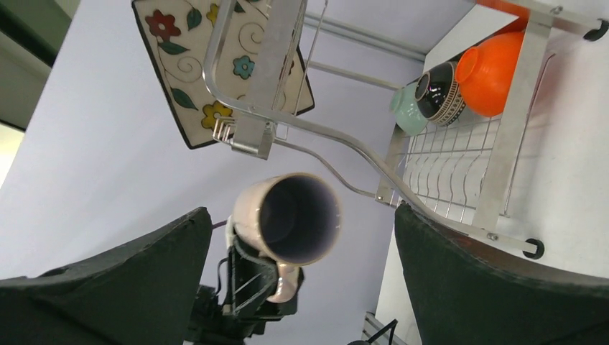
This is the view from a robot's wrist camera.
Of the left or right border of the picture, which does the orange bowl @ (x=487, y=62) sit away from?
Left
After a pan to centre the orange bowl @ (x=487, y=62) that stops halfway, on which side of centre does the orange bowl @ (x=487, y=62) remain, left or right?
Right
